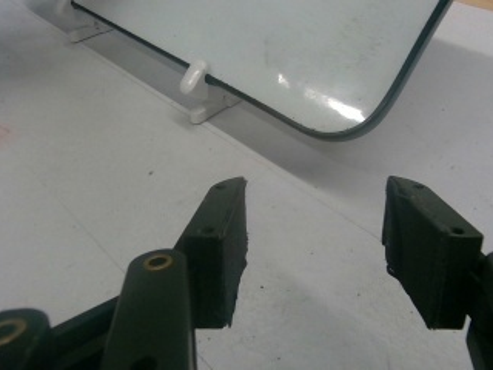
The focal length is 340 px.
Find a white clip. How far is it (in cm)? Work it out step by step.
Position in the image: (217, 99)
Opposite edges: (190, 65), (216, 112)
Size in pixels = sqrt((216 - 190)^2 + (112 - 65)^2) = 54 px
Actual size: about 3.5 cm
Depth = focal length * actual size / size in pixels = 340 * 3.5 / 54 = 22.0 cm
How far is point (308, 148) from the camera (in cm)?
20.7
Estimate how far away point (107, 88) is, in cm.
24.9
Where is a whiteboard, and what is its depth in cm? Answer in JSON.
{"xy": [311, 57], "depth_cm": 17.6}
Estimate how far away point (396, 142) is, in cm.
21.0
